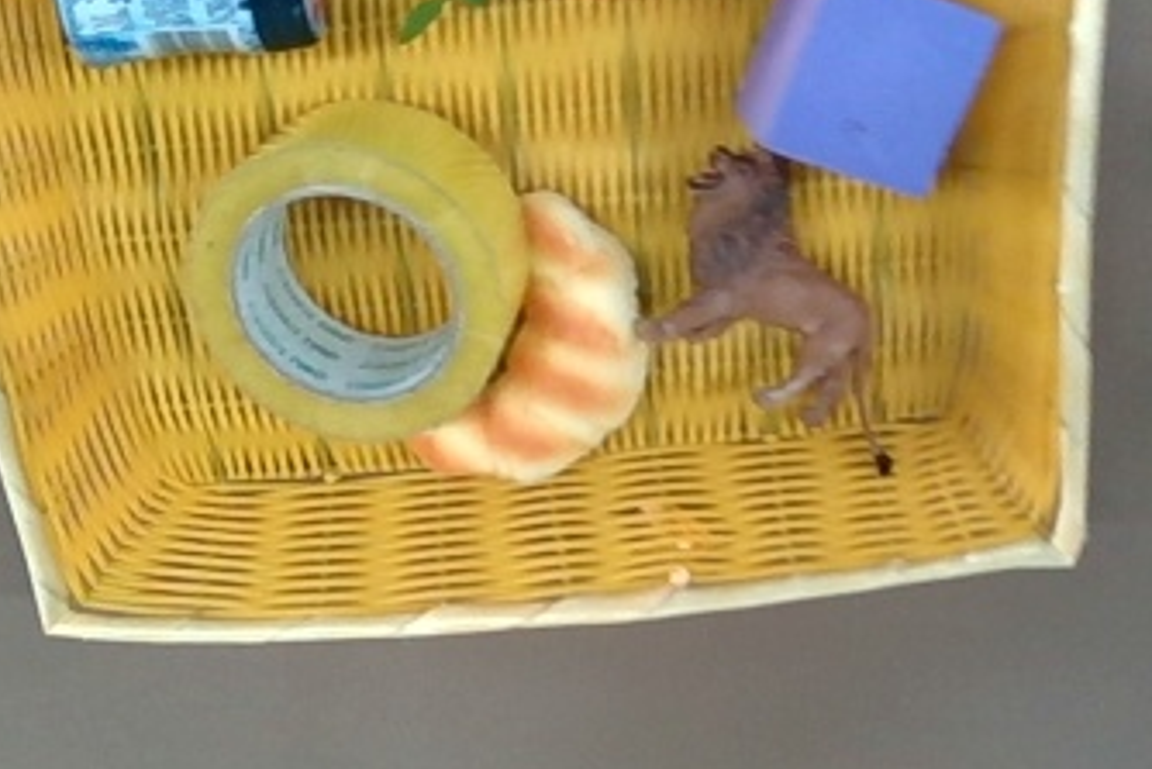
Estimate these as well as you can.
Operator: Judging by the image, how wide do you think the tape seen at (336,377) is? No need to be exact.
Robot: Side to side, the width of the tape seen at (336,377) is about 5 in.
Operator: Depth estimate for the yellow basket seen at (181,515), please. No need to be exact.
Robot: The range from the camera to the yellow basket seen at (181,515) is 21 in.
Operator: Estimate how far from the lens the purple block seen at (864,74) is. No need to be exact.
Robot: The distance from the camera to the purple block seen at (864,74) is 17 in.
